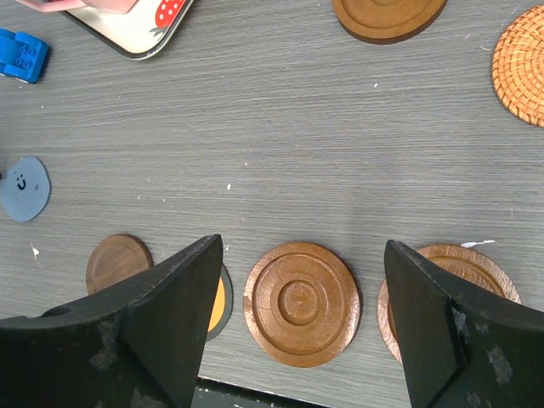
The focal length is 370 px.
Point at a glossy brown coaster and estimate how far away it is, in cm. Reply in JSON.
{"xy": [301, 297], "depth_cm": 33.2}
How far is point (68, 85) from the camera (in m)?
0.465
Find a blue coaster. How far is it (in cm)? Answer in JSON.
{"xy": [25, 189], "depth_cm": 46.7}
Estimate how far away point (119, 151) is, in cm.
42.5
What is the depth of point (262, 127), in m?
0.369
